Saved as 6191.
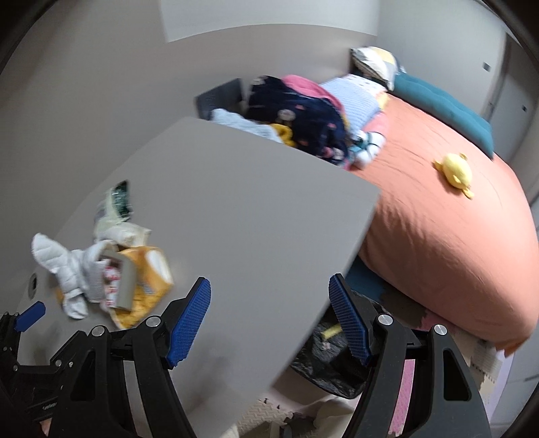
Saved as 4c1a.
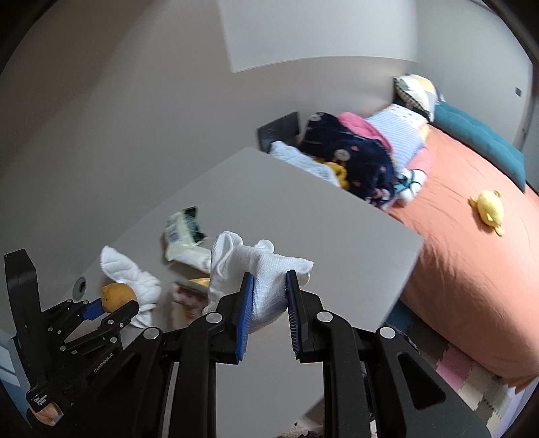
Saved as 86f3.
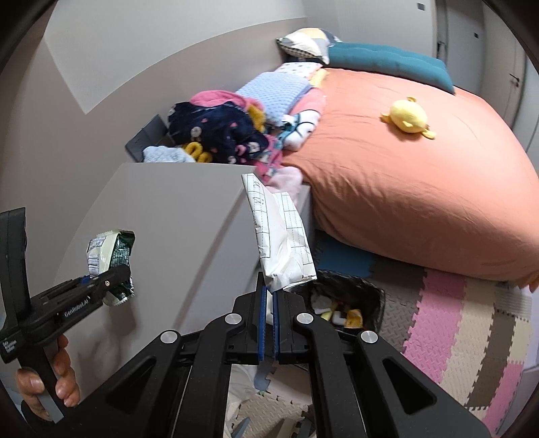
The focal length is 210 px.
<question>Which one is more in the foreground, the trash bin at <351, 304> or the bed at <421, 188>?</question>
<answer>The bed.</answer>
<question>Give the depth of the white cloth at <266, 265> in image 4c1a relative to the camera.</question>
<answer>Approximately 12.8 cm.</answer>
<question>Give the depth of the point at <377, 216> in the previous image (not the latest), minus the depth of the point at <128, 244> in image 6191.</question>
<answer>12.9 cm.</answer>
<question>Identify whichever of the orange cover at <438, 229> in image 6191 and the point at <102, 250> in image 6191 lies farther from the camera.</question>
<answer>The orange cover at <438, 229> in image 6191.</answer>
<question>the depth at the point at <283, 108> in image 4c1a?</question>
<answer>Approximately 56.6 cm.</answer>
